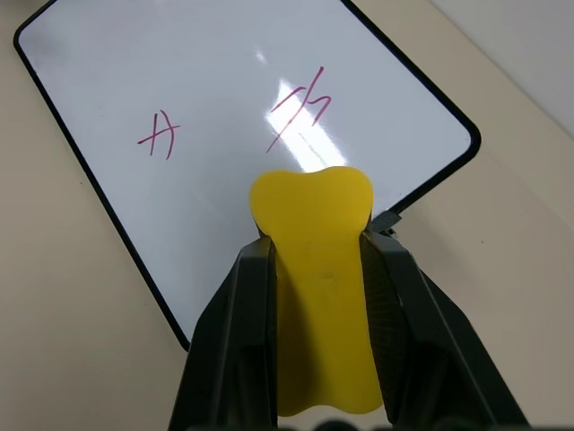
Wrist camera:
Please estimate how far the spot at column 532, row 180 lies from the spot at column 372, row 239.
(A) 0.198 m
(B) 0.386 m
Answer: (A)
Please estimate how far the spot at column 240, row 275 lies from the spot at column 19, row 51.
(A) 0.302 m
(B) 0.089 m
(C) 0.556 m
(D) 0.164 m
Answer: (A)
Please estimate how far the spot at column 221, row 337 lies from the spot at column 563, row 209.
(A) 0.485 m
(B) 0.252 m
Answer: (B)
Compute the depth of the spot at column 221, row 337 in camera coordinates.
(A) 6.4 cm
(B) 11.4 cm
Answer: (A)
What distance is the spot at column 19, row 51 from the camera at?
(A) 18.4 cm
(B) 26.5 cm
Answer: (B)
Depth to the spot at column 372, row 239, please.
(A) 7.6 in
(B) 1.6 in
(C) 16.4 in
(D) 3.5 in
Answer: (D)
